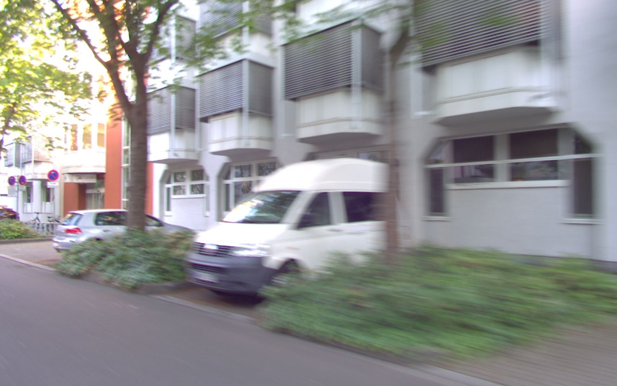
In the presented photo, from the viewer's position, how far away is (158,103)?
33.8 feet

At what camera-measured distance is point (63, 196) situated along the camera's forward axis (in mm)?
30894

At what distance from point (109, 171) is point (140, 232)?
17189 millimetres

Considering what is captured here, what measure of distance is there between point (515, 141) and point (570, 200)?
178 centimetres

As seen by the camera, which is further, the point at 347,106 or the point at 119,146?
the point at 119,146

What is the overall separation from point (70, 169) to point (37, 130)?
437 cm

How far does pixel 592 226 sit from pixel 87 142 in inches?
1166

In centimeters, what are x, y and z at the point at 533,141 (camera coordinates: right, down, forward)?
(520, -114, 981)

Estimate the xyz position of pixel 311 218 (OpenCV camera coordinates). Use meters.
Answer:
(0.07, 0.45, 7.95)

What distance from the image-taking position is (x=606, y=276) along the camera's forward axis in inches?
219

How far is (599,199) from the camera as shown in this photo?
29.1 feet

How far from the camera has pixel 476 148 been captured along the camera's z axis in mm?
10717

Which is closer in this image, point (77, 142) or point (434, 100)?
point (434, 100)

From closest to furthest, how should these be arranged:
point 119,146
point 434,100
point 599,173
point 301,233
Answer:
point 301,233 → point 599,173 → point 434,100 → point 119,146

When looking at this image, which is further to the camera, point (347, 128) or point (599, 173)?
point (347, 128)

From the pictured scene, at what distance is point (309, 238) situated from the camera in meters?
7.04

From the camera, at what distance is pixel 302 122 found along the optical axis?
42.5 ft

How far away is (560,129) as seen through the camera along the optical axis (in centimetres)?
942

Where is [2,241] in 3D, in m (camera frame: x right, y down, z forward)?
(-12.90, 2.00, 18.96)

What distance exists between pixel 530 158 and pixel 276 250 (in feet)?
21.8

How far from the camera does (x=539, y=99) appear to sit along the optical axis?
8.67m

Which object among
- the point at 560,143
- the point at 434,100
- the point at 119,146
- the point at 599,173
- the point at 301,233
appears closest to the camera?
the point at 301,233

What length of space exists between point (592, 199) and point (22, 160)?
35884mm
